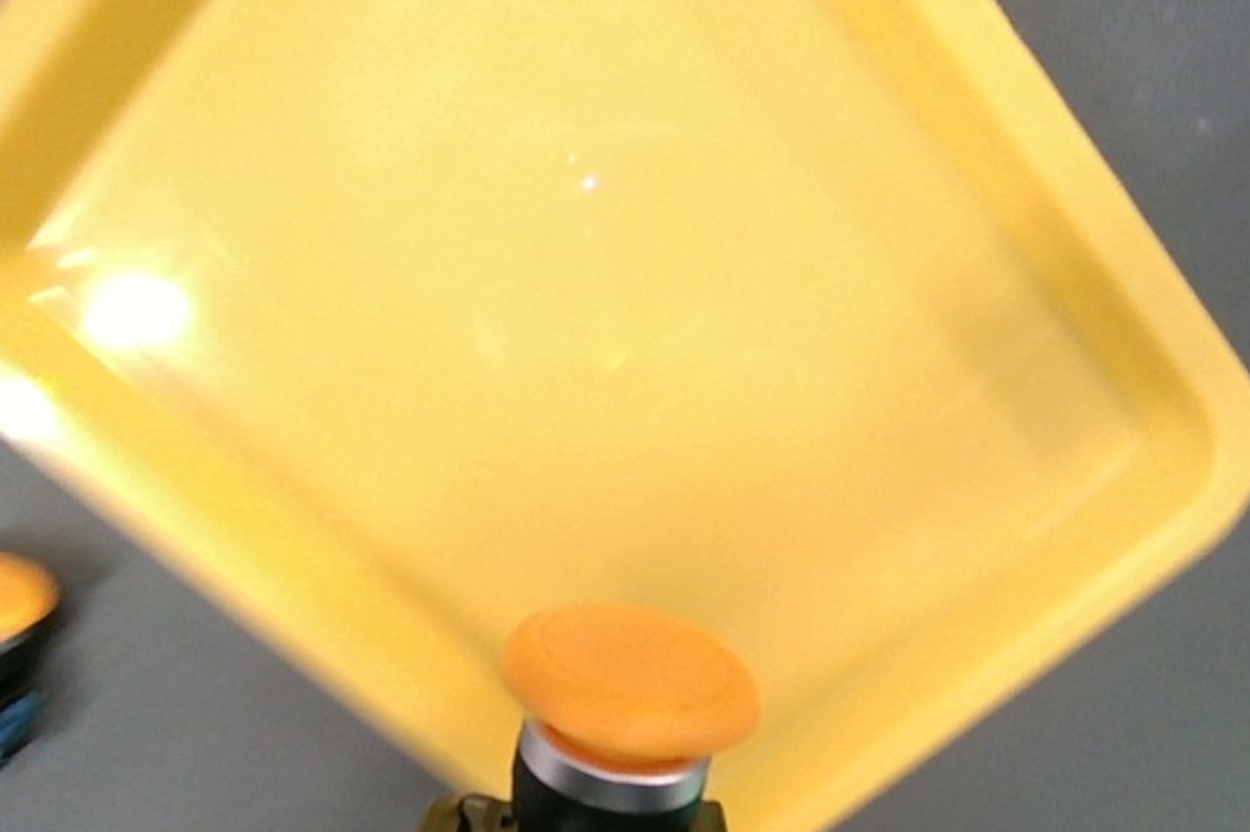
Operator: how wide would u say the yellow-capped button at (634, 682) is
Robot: around 4 cm
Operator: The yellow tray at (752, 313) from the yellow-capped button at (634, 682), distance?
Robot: around 18 cm
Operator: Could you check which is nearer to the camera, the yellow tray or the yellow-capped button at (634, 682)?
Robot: the yellow-capped button
